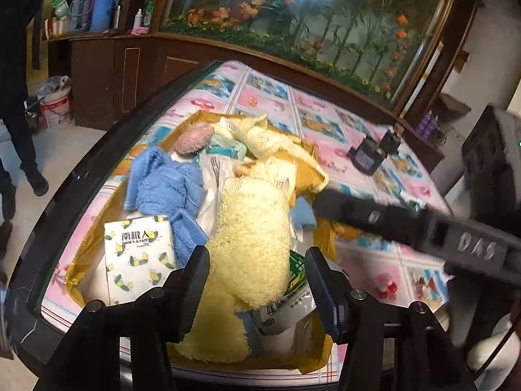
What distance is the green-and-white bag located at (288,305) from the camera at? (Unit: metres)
0.147 metres.
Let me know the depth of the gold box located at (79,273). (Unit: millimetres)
109 millimetres.
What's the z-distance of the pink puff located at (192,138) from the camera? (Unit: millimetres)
239 millimetres.
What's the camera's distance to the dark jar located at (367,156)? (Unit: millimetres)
381 millimetres.
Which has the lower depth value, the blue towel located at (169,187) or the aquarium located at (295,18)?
The blue towel.
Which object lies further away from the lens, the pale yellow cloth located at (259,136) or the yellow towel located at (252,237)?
The pale yellow cloth.
